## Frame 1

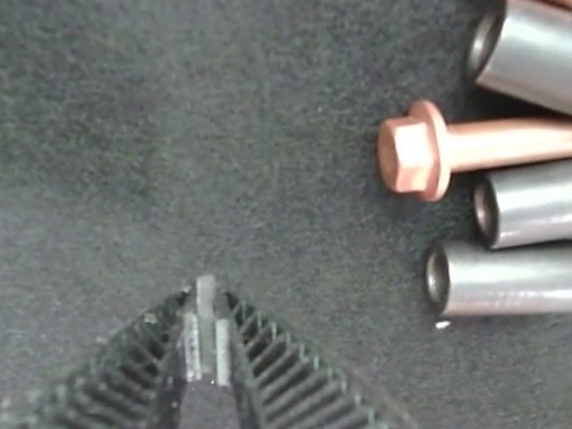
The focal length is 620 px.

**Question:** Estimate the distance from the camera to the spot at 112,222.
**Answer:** 137 mm

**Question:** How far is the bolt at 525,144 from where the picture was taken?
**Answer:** 123 mm

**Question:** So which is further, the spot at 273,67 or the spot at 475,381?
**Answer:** the spot at 475,381

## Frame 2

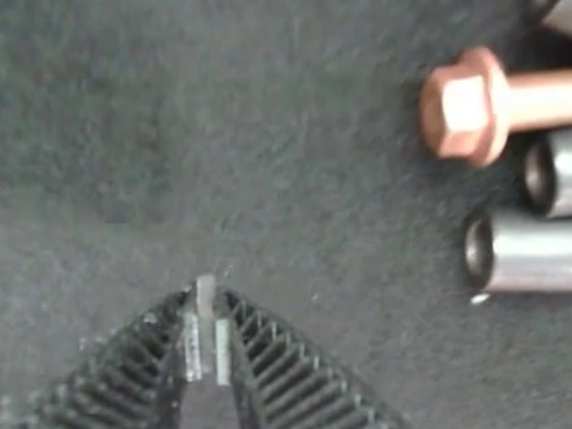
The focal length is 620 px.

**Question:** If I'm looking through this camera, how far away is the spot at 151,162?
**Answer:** 122 mm

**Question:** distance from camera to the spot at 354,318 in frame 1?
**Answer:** 152 mm

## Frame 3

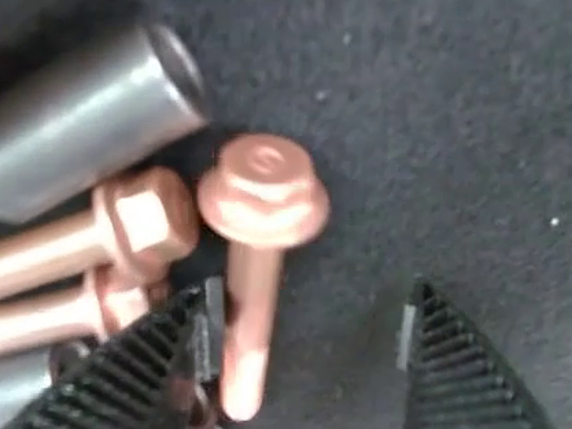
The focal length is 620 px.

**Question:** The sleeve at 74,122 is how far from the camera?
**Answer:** 93 mm

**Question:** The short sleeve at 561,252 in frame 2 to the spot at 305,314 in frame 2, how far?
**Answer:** 53 mm

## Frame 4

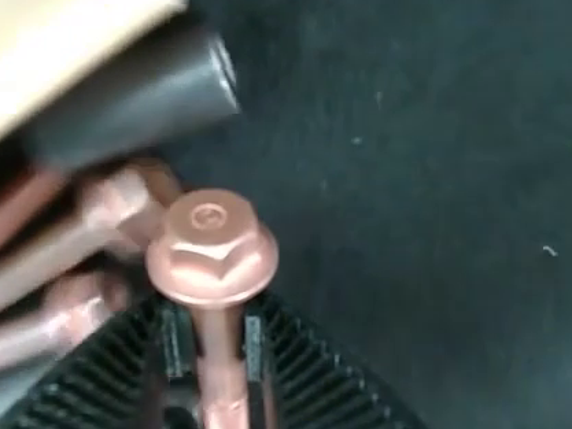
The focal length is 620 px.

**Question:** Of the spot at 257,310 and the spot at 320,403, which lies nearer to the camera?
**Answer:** the spot at 320,403

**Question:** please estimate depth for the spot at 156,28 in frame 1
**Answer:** 120 mm

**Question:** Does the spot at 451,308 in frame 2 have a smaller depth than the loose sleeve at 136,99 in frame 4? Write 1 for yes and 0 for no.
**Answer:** 0

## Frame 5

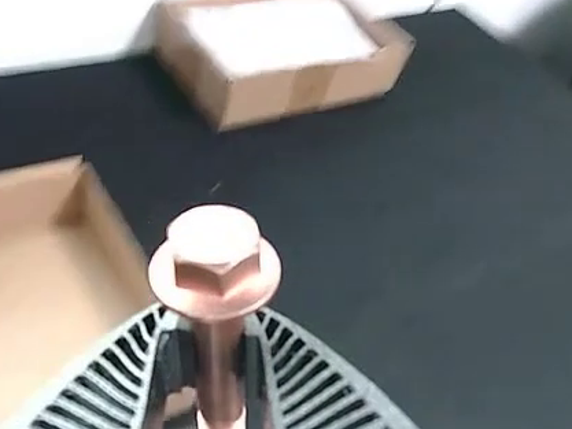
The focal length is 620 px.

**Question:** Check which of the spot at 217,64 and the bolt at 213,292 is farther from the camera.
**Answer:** the spot at 217,64

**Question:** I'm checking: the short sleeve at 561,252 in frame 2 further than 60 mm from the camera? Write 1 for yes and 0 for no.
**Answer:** 1

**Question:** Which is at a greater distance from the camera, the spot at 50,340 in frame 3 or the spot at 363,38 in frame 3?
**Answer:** the spot at 50,340 in frame 3

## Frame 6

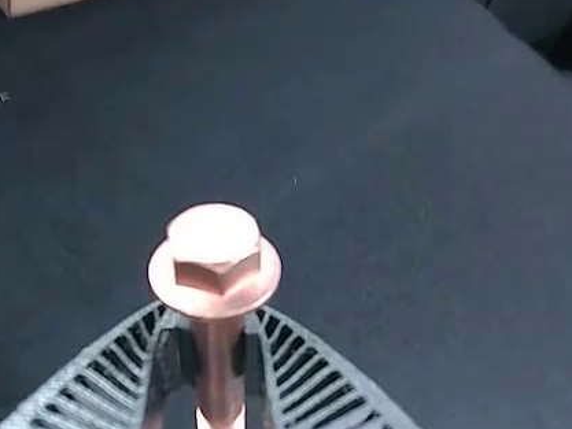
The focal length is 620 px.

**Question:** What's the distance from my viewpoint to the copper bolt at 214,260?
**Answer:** 103 mm

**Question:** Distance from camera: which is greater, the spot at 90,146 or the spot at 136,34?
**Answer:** the spot at 136,34

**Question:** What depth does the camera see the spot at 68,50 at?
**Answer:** 396 mm

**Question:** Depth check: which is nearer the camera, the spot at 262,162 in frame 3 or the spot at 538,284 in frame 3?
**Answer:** the spot at 262,162 in frame 3

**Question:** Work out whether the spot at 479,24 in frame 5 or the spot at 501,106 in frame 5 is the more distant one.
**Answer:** the spot at 479,24 in frame 5

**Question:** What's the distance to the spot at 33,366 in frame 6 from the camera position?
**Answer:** 283 mm

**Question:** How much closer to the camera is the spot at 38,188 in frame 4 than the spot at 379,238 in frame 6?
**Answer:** 282 mm

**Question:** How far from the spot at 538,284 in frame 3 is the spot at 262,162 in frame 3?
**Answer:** 70 mm

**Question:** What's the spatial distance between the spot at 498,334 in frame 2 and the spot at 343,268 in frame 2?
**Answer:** 41 mm

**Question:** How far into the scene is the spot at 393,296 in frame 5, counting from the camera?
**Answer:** 423 mm

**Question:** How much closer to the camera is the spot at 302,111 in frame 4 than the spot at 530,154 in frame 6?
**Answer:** 394 mm

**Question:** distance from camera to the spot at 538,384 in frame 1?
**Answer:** 164 mm

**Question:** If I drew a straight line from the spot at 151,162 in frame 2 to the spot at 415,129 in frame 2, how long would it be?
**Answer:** 52 mm

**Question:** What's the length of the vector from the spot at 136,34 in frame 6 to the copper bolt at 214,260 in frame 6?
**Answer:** 363 mm

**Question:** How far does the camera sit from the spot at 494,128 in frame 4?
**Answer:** 136 mm

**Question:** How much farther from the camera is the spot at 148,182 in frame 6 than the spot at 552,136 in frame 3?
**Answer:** 246 mm

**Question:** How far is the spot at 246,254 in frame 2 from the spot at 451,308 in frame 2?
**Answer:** 48 mm

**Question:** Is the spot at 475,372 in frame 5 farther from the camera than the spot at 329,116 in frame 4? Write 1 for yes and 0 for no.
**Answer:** 1

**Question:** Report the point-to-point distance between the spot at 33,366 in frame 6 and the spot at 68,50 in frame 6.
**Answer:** 210 mm

